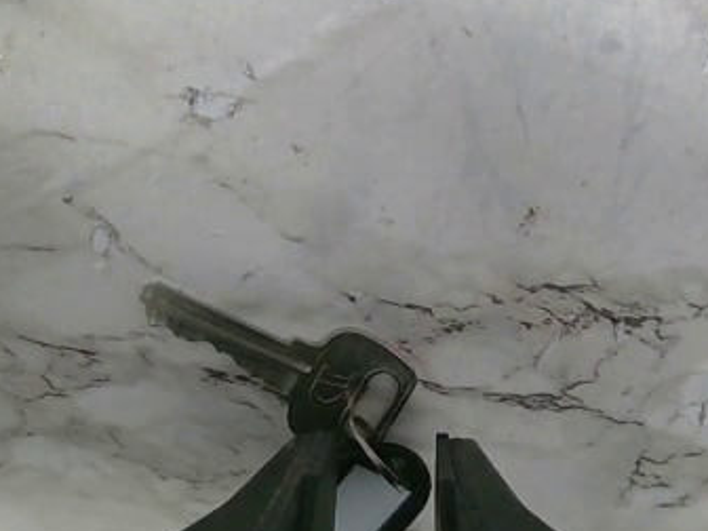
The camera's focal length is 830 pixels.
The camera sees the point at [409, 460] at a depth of 162 millimeters.
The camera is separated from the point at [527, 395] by 160 millimeters.
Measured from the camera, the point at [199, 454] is 162 millimeters away.
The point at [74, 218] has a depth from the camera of 147 millimeters.
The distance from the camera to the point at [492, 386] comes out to 159 millimeters.
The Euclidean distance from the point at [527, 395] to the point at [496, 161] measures 47 millimeters.
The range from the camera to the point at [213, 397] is 158 millimeters.
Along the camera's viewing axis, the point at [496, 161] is 145 millimeters out.
